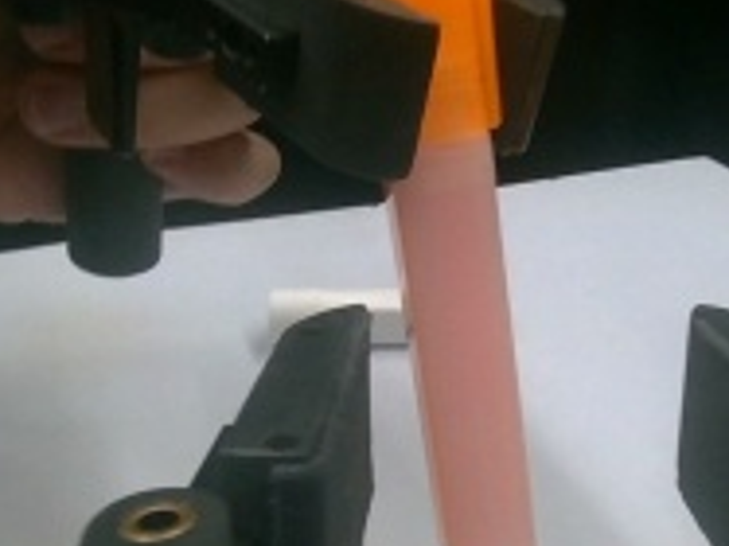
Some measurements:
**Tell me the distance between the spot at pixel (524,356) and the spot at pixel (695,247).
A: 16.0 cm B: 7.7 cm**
A

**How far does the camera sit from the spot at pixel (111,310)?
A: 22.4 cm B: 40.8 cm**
B

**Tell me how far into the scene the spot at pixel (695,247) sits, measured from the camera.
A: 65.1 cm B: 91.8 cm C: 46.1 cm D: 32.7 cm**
C

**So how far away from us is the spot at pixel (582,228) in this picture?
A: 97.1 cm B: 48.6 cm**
B

